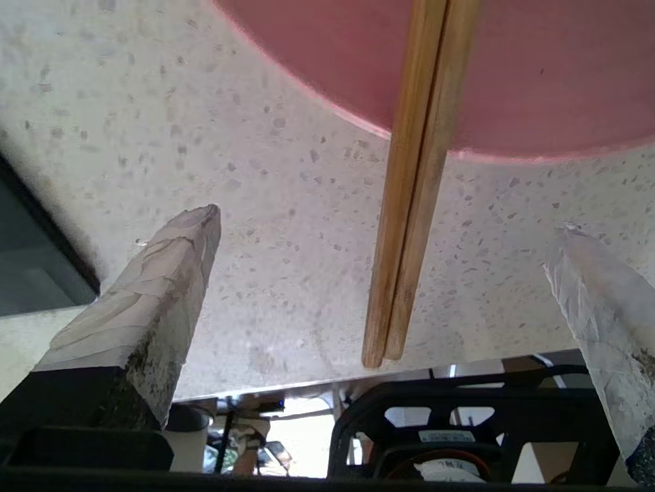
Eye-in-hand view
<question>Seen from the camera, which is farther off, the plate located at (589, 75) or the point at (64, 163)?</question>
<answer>point at (64, 163)</answer>
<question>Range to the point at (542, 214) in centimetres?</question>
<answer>17.3</answer>
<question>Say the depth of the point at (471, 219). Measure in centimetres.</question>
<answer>17.3</answer>
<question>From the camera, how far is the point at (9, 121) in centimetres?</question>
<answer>13.4</answer>
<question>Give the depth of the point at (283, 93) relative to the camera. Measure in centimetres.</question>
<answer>13.4</answer>
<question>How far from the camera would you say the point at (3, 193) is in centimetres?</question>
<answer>14.4</answer>
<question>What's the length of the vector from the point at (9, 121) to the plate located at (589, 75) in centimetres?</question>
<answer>16.8</answer>
